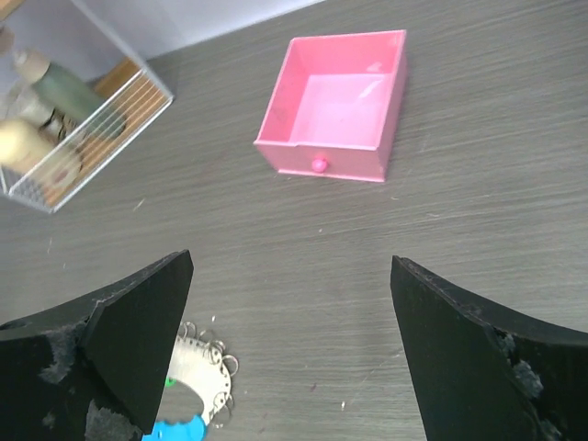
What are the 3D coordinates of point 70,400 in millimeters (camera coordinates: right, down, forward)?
(-45, 36, 71)

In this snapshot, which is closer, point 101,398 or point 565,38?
point 101,398

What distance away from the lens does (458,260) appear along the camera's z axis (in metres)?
0.38

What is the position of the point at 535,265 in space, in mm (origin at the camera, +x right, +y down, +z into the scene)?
(235, 44, 349)

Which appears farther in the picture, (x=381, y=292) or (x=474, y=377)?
(x=381, y=292)

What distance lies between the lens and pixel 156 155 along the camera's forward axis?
59.6cm

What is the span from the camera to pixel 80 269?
0.56 m

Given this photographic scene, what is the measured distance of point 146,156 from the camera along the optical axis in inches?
23.80

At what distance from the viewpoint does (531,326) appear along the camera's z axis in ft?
0.24

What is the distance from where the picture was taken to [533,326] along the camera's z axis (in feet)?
0.24

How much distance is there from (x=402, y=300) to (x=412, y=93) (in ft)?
1.33

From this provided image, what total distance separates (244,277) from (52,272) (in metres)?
0.36

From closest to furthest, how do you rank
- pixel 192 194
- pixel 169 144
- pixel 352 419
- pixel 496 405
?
1. pixel 496 405
2. pixel 352 419
3. pixel 192 194
4. pixel 169 144

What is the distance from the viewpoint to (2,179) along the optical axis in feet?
1.93

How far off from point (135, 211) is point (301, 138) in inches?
11.32

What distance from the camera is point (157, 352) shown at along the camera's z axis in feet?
0.38

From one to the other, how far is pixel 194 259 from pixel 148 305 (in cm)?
39.6
